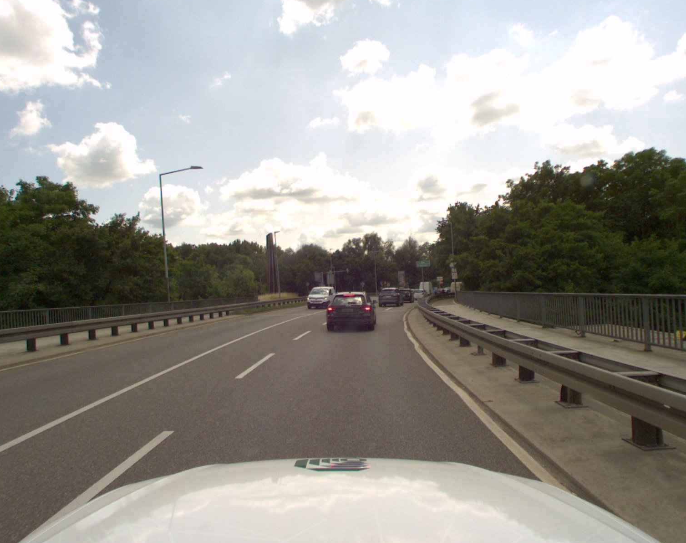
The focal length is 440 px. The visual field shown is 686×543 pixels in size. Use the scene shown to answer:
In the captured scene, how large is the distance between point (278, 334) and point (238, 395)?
359 inches

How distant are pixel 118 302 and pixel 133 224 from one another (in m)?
6.47

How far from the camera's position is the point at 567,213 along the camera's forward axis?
1768 inches

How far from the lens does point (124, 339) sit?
46.3ft

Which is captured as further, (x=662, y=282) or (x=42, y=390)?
(x=662, y=282)

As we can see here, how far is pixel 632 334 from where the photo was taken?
8417 mm

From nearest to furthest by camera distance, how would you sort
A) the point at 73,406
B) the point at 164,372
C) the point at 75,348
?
1. the point at 73,406
2. the point at 164,372
3. the point at 75,348

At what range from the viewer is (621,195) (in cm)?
5448

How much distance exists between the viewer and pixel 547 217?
1719 inches

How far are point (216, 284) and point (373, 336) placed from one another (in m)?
24.0

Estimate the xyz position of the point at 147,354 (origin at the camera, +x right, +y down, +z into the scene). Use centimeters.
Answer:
(-499, 207, 1088)

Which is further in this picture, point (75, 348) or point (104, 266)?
point (104, 266)

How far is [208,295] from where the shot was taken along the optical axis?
116 ft

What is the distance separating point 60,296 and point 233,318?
28.7ft

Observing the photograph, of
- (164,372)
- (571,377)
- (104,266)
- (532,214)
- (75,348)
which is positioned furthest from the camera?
(532,214)

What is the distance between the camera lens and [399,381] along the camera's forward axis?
284 inches

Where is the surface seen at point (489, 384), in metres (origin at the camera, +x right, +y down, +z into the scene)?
(2.12, 1.64, 6.48)

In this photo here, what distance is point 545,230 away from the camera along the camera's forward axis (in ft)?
129

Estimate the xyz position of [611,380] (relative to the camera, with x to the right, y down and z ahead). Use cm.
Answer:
(221, 90, 372)

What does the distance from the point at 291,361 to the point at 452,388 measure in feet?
13.0

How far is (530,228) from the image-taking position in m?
43.1

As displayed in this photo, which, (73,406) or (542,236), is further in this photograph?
(542,236)

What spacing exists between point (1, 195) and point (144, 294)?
10201 millimetres
